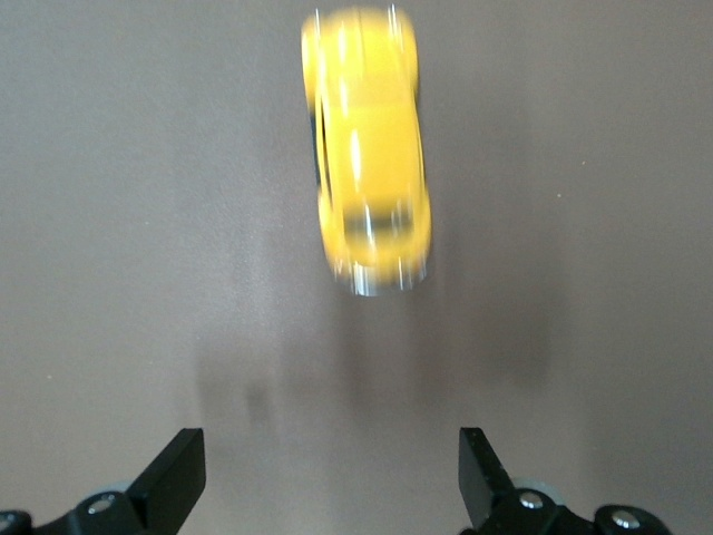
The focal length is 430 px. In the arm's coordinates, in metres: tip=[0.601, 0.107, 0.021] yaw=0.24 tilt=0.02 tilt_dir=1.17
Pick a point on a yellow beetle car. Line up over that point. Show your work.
Yellow beetle car: at (367, 155)
Where the gripper would land: (335, 410)
Offset right in the image ≈ 0.015 m
Offset up in the image ≈ 0.100 m
Image right, in the arm's axes = (cos(yaw), sin(yaw)) = (cos(0.24), sin(0.24)) = (0.971, 0.238)
Image up, in the arm's axes = (-sin(yaw), cos(yaw)) = (-0.238, 0.971)
Move = offset right * image right + offset up * image up = 0.015 * (0.971, 0.238) + 0.100 * (-0.238, 0.971) = (-0.009, 0.101) m
Target = tip + move = (0.601, 0.107) + (-0.009, 0.101) = (0.592, 0.208) m
Length of the move = sqrt((-0.009)^2 + 0.101^2) = 0.101 m
Lined up already (within 0.02 m)? 0.101 >= 0.02, so no
